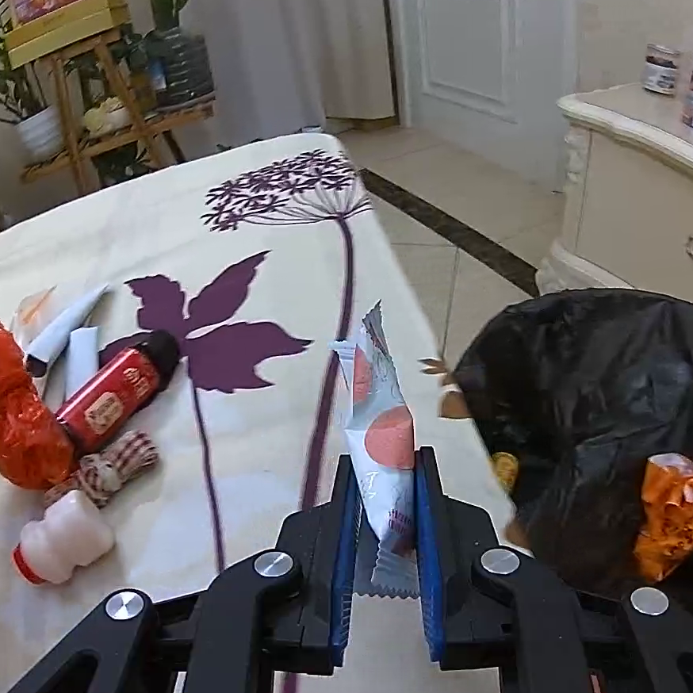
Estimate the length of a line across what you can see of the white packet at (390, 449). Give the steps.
Physical size ≈ 1.4 cm
Edges: (351, 457), (413, 446)
Size in the image = √((413 - 351)² + (457 - 446)²) = 63 px
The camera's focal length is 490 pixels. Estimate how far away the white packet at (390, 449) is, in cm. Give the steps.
Depth = focal length × physical size / size in the image = 490 × 1.4 / 63 = 10.9 cm
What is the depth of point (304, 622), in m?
0.068
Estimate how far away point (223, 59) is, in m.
1.527
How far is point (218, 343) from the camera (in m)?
0.220
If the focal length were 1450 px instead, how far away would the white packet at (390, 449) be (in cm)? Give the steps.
Depth = focal length × physical size / size in the image = 1450 × 1.4 / 63 = 32.2 cm
